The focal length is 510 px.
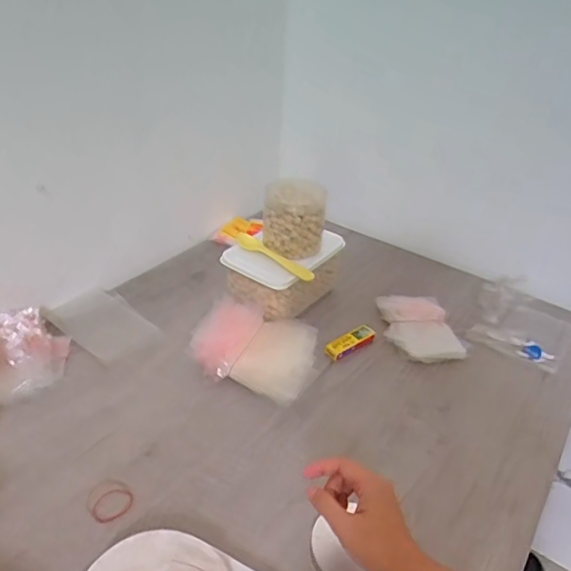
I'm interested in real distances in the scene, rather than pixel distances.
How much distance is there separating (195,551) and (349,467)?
0.163 m

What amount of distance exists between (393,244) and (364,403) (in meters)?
0.459

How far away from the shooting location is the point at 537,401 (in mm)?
725

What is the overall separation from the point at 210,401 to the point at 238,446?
77mm

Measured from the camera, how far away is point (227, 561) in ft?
1.569

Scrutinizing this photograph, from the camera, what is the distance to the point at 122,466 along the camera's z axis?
58.6 cm

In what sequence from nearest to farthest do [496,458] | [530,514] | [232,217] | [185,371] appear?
[530,514], [496,458], [185,371], [232,217]

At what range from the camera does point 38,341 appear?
707mm

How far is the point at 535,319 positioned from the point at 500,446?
321 mm

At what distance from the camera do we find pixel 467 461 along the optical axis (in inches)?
25.03

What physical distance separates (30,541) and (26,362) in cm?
23.5

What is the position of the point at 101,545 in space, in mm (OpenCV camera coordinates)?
(-184, 259, 510)

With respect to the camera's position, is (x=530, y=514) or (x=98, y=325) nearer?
(x=530, y=514)

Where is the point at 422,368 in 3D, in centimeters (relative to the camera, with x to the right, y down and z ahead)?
(20.6, 12.4, 76.5)

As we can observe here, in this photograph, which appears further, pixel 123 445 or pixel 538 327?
pixel 538 327

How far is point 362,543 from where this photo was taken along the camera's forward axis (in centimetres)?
42.1

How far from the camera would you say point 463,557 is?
0.525 meters

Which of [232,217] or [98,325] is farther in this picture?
[232,217]

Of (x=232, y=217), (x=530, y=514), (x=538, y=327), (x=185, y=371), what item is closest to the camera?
(x=530, y=514)

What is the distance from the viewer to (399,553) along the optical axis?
0.408m

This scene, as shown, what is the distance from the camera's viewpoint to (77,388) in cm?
67.9

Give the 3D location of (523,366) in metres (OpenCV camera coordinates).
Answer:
(0.370, 0.126, 0.794)

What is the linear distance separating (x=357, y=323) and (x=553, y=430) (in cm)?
31.7
